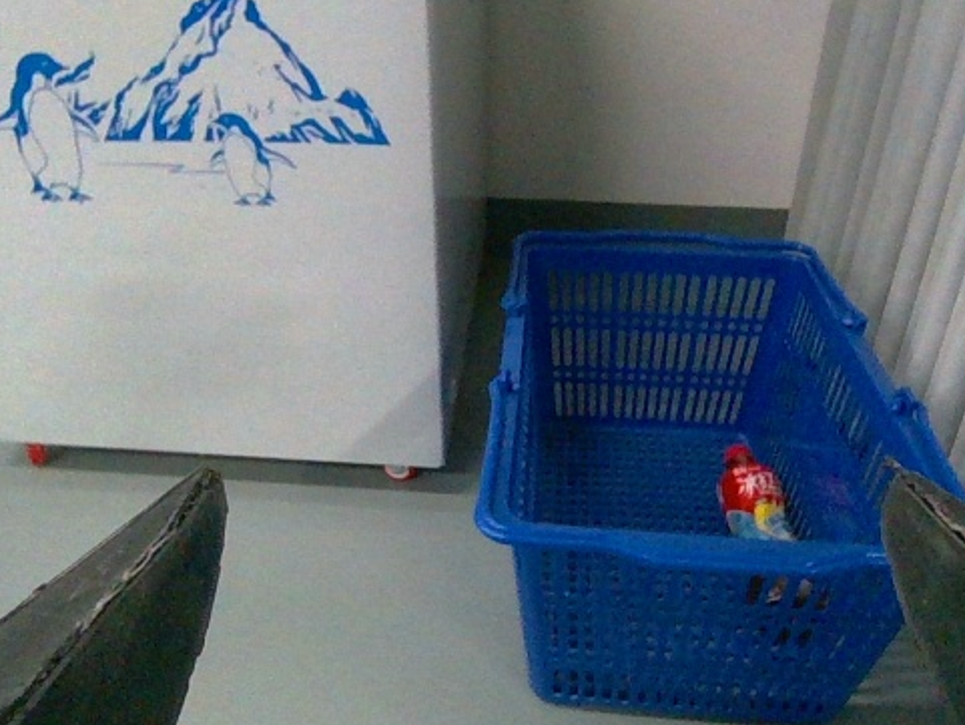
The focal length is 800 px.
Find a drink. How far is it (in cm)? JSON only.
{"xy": [757, 495], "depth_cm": 76.8}
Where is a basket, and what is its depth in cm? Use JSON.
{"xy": [683, 633], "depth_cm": 59.1}
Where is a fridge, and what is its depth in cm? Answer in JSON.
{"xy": [161, 171], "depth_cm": 68.1}
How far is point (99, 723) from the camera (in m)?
0.074
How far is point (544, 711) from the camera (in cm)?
67.0
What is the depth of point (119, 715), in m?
0.076
